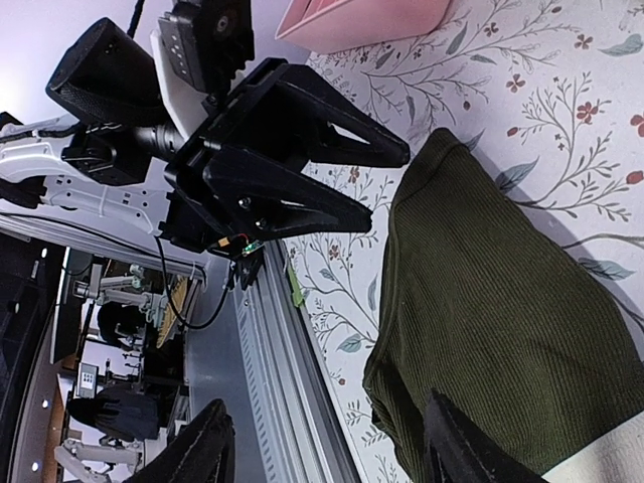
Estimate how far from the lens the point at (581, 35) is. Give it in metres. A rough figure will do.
0.14
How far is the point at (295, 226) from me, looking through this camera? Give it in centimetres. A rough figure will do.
18
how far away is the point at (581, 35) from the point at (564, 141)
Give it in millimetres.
73
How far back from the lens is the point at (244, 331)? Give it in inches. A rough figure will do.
19
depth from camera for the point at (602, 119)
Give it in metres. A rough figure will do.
0.13
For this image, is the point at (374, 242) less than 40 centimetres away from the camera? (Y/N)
Y.
